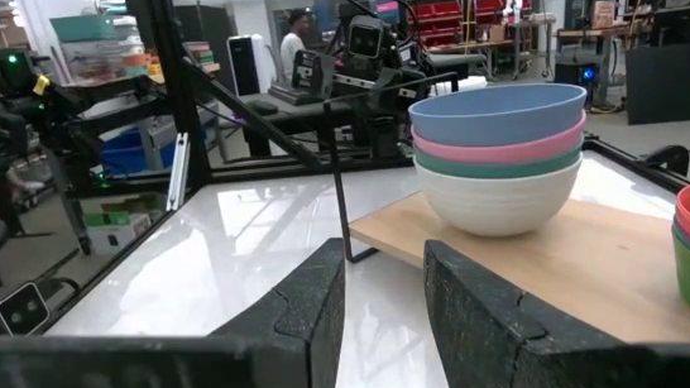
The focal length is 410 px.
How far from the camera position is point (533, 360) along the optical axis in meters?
0.055

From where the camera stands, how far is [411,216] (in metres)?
0.441

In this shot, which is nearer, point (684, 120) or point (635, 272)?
point (635, 272)

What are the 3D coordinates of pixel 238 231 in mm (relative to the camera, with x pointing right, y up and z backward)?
(-153, -54, -586)

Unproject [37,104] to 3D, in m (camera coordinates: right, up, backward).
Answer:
(-0.591, 0.172, -0.774)

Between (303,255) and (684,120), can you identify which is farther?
(684,120)

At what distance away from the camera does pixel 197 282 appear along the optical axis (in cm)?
46.4

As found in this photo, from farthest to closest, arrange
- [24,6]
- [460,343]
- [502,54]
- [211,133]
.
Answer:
[502,54]
[24,6]
[211,133]
[460,343]

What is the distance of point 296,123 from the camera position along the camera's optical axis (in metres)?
1.154

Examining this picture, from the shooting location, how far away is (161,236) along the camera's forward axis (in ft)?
1.963

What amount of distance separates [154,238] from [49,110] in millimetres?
429

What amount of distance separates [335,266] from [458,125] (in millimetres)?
272

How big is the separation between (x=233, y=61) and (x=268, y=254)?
177.8 centimetres

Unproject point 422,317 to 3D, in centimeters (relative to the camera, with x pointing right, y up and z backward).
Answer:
(6.8, -10.8, -35.8)

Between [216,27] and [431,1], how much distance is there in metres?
2.515

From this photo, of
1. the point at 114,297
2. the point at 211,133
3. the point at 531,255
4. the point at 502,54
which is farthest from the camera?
the point at 502,54

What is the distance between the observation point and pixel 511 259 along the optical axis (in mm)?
345

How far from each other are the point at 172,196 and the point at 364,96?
0.380m

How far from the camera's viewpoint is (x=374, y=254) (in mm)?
477

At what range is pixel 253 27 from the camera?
4.676m

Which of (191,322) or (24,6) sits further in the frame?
(24,6)

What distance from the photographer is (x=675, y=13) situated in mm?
4360

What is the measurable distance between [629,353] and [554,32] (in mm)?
5841
